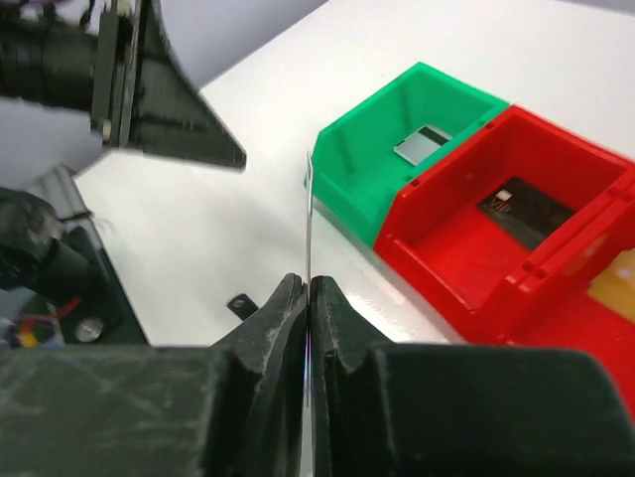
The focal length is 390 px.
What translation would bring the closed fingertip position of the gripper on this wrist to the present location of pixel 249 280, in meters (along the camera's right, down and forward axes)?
(-0.068, 0.030, 0.273)

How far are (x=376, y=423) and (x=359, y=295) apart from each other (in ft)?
1.159

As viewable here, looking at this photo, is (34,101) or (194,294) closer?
(34,101)

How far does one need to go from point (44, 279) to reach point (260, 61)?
0.483 meters

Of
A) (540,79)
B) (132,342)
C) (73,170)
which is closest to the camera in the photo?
(132,342)

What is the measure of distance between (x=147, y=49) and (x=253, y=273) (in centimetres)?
24.8

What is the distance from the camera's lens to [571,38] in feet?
1.641

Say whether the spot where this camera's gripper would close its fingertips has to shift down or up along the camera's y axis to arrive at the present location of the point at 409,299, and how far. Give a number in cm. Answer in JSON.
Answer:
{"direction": "down", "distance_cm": 4.1}

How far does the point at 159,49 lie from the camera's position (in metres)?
0.240

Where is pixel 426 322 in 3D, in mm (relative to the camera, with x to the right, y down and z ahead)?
(99, 77, 345)

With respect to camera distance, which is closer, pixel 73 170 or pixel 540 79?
pixel 540 79

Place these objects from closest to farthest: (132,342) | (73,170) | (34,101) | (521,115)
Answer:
(34,101) < (521,115) < (132,342) < (73,170)

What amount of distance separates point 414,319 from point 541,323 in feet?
0.333

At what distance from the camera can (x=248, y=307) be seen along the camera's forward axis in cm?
37.6

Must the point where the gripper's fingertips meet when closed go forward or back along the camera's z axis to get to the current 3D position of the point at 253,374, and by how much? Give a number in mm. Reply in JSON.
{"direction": "back", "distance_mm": 108}

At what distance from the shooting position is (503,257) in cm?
35.8

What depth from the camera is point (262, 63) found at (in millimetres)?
677

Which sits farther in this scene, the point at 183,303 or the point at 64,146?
the point at 64,146

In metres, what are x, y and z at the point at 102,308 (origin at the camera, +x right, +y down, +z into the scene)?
(-0.248, 0.085, 0.452)

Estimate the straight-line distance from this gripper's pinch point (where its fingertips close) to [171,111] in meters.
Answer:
0.170

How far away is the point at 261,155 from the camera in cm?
53.7

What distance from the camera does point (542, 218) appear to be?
0.365m

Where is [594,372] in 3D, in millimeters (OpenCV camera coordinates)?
(24, 12, 34)

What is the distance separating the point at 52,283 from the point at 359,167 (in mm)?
377

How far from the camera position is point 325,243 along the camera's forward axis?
42.2cm

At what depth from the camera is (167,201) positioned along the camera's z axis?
0.537 m

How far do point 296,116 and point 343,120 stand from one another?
6.75 inches
